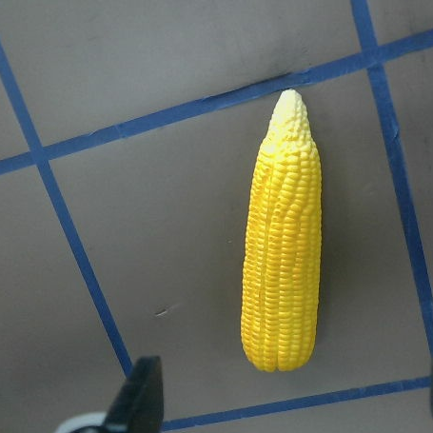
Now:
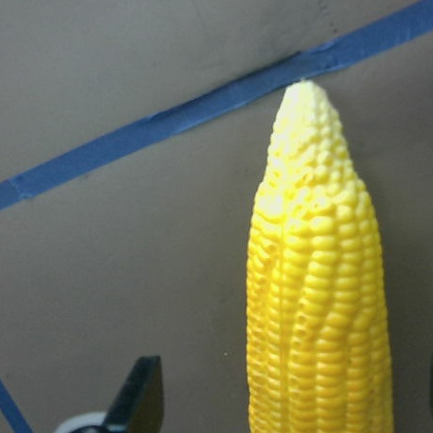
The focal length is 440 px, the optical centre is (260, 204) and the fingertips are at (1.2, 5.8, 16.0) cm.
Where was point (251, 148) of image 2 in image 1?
[258, 122]
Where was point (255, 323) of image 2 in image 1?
[254, 210]
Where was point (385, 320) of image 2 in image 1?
[320, 216]
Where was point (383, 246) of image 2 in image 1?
[322, 178]
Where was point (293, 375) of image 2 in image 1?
[271, 235]
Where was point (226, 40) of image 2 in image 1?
[251, 61]
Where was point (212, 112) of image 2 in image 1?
[239, 99]
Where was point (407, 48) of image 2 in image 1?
[345, 77]
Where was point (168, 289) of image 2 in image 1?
[201, 200]
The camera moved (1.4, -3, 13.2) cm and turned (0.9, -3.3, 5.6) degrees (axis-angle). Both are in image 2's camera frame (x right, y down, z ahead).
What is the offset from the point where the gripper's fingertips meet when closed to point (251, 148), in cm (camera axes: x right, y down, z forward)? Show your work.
Same point in image 1: (258, 122)
Lens distortion: small
Without the rotation = (258, 122) rotated by (-0.9, 3.3, -5.6) degrees = (276, 128)
Parallax in x = 276 - 251 = 25 px
Pixels from centre = 276 - 260 = 16 px
Depth = (focal length · move right - pixels from centre · move ahead) / parallax = (440 · 1.4 - 16 · 13.2) / 25 = (616 - 211.2) / 25 = 404.8 / 25 = 16.2 cm
Right of the camera = (x - centre x) · depth / focal length = (251 - 260) · 16.2 / 440 = -0.3 cm
Down from the camera = (y - centre y) · depth / focal length = (148 - 204) · 16.2 / 440 = -2.1 cm
Offset = (right, down, depth) - fingertips = (-0.3, -2.1, 16.2) - (1.2, 5.8, 16.0) = (-1.5, -7.9, 0.2) cm
Would the fingertips close on that exact spot? no
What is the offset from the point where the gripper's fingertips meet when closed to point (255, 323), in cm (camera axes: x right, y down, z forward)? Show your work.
Same point in image 1: (254, 210)
Lens distortion: small
Without the rotation = (254, 210) rotated by (-0.9, 3.3, -5.6) degrees = (280, 216)
Parallax in y = 216 - 323 = -107 px
Pixels from centre = 216 - 204 = 12 px
Depth = (focal length · move down - pixels from centre · move ahead) / parallax = (440 · (-3) - 12 · 13.2) / (-107) = (-1320 - 158.4) / (-107) = -1478.4 / (-107) = 13.8 cm
Right of the camera = (x - centre x) · depth / focal length = (255 - 260) · 13.8 / 440 = -0.2 cm
Down from the camera = (y - centre y) · depth / focal length = (323 - 204) · 13.8 / 440 = 3.7 cm
Offset = (right, down, depth) - fingertips = (-0.2, 3.7, 13.8) - (1.2, 5.8, 16.0) = (-1.4, -2.1, -2.2) cm
Would the fingertips close on that exact spot? no
